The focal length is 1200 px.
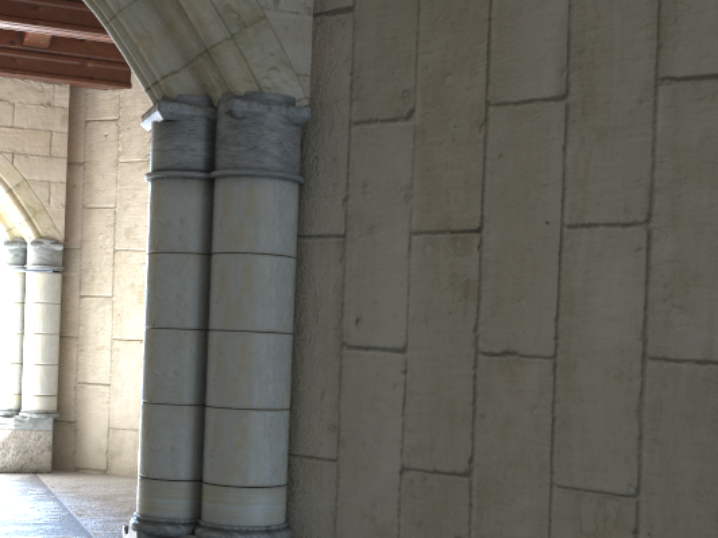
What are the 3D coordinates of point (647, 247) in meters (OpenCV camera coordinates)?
(0.71, -0.05, 2.98)

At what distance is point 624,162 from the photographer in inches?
120

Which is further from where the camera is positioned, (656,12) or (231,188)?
(231,188)

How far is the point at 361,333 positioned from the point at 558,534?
869mm

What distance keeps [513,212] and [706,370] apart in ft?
2.28

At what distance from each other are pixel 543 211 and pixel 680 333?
51 cm

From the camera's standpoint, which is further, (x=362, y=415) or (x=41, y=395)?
(x=41, y=395)

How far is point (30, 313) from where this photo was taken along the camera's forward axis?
8.99 m

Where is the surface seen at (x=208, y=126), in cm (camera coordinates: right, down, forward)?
(-46, -43, 370)

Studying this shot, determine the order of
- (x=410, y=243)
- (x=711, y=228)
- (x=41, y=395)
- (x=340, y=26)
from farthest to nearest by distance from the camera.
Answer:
1. (x=41, y=395)
2. (x=340, y=26)
3. (x=410, y=243)
4. (x=711, y=228)

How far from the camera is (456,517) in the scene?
328 cm

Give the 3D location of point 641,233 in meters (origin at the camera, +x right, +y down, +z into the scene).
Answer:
(0.70, -0.09, 2.99)

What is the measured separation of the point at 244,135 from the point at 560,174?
0.98 meters

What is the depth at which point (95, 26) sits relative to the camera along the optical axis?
766 centimetres

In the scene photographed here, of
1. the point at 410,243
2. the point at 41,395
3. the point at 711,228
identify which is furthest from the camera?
the point at 41,395

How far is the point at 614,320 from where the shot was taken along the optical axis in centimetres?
302

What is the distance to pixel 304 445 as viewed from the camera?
12.1 feet

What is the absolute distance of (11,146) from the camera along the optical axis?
9.00m

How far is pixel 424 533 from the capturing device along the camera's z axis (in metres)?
3.35

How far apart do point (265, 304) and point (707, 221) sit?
4.34 ft

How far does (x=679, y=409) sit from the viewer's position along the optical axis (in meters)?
2.88

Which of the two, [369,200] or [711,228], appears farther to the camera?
[369,200]

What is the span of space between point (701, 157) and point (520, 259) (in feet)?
1.81
